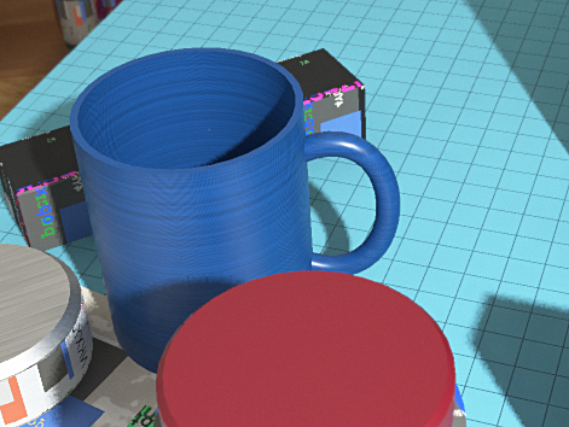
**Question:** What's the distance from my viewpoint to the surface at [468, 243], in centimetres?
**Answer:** The z-distance from the camera to the surface at [468, 243] is 52.1 cm.

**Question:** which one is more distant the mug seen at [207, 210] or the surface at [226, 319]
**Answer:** Of the two, the mug seen at [207, 210] and the surface at [226, 319], the farther is the mug seen at [207, 210].

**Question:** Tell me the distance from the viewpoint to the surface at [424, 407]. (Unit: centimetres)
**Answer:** The depth of the surface at [424, 407] is 26.5 cm.

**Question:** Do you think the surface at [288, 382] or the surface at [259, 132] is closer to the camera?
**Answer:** Of the surface at [288, 382] and the surface at [259, 132], the one in front from the camera's view is the surface at [288, 382].

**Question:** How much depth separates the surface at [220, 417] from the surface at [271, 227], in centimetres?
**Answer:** The additional distance from the camera to the surface at [271, 227], beyond the surface at [220, 417], is 15.8 cm.

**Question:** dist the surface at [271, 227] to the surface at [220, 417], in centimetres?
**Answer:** A string stretched from the surface at [271, 227] to the surface at [220, 417] would measure 16.4 cm.

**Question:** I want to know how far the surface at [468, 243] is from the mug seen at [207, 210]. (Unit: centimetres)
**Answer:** From the surface at [468, 243] to the mug seen at [207, 210] it is 16.2 cm.

